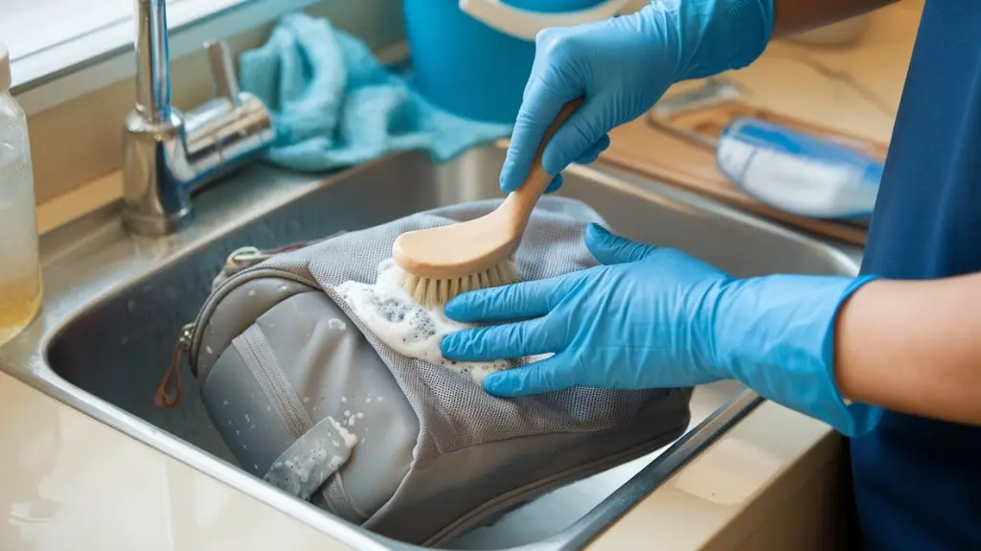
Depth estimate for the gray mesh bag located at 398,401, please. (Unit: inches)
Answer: Roughly 37.1 in.
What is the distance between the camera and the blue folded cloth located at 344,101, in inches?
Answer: Roughly 50.6 in.
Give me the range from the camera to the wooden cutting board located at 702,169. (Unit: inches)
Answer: Roughly 50.4 in.
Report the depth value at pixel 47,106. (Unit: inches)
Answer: Roughly 44.3 in.
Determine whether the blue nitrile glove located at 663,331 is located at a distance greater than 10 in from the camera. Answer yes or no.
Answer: Yes.
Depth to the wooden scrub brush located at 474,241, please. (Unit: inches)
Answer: Roughly 38.4 in.
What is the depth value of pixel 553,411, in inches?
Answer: Roughly 37.9 in.
